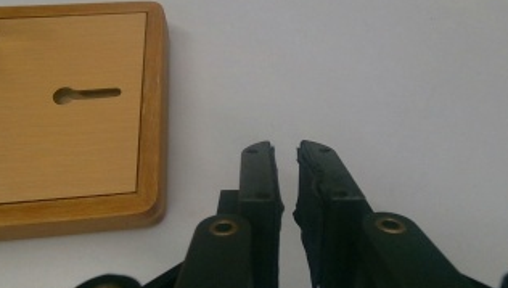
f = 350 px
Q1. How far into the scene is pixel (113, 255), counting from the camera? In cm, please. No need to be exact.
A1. 15

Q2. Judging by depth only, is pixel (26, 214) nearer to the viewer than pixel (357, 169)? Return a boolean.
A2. True

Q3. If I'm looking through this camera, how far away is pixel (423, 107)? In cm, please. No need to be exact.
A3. 19

